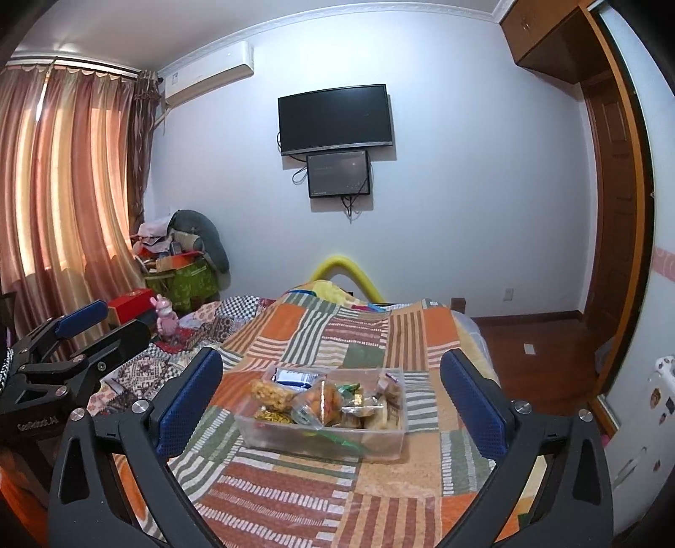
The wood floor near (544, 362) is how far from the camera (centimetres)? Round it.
about 116 centimetres
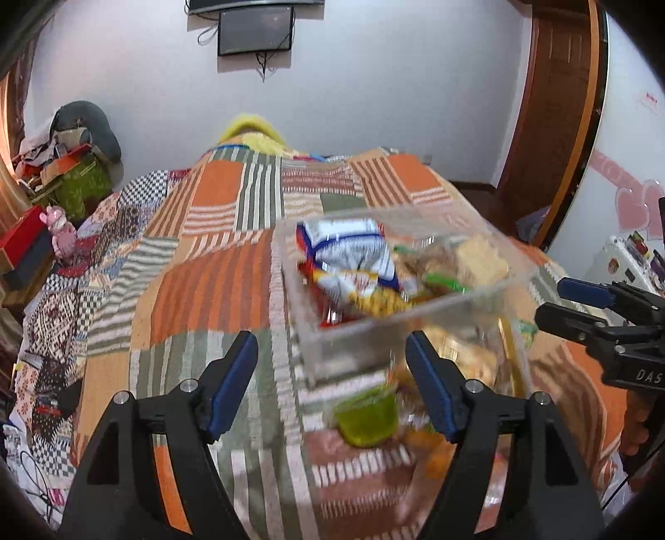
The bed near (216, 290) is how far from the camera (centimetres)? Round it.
about 29 centimetres
